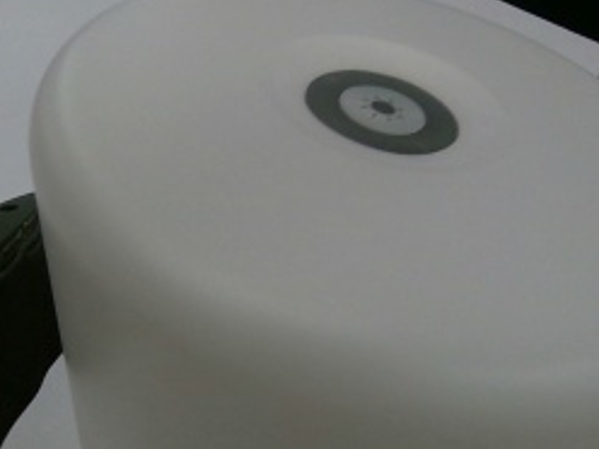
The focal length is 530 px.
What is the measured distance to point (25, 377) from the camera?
3.03 inches

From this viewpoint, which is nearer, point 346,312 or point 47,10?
point 346,312

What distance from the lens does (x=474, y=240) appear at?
5.1cm

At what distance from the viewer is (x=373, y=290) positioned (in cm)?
4.6

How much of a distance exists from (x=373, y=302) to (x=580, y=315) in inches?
0.74

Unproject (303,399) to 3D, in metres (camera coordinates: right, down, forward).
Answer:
(0.000, 0.014, 0.044)

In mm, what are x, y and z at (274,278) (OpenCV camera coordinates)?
(-2, 5, 45)

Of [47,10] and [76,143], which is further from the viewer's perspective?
[47,10]

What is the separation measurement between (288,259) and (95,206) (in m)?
0.019

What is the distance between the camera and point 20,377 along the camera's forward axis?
2.99 inches

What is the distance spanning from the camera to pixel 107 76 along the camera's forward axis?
0.058 metres

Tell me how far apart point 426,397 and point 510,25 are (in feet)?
1.531

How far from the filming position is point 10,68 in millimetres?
261

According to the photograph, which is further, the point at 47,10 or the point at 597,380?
the point at 47,10

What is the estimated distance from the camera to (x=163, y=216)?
0.155ft

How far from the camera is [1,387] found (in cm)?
7.2

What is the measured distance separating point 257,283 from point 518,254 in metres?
0.025

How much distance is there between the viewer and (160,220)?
0.047 m

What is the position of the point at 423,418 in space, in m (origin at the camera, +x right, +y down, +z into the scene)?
(0.010, 0.016, 0.044)

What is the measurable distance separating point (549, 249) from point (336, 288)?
2.2 centimetres
